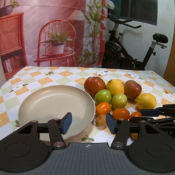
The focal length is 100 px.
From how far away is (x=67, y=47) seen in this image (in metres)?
0.953

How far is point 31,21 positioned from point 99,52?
953 mm

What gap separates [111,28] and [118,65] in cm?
57.9

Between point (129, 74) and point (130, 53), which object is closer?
point (129, 74)

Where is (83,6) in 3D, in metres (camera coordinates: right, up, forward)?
(-0.044, 0.870, 0.817)

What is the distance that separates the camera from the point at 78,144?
2.37 inches

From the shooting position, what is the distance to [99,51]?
1313mm

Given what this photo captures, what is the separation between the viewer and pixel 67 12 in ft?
2.463

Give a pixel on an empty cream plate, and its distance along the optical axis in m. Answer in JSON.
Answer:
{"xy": [50, 102], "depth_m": 0.274}

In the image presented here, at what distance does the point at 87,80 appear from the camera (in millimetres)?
311

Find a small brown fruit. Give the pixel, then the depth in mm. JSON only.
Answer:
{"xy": [100, 120], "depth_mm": 212}

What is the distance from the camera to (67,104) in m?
0.277

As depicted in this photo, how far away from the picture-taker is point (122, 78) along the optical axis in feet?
1.505

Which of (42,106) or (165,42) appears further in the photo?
(165,42)

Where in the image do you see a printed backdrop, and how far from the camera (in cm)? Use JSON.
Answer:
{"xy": [50, 33], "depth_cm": 74.9}

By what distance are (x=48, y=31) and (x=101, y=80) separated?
0.731 metres

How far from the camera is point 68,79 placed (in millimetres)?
413

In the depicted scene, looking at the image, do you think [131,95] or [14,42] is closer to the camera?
[131,95]

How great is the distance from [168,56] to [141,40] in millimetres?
470

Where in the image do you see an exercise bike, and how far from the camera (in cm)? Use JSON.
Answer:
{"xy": [125, 53], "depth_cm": 125.4}

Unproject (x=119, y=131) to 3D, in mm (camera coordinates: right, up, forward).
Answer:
(27, -37, 77)
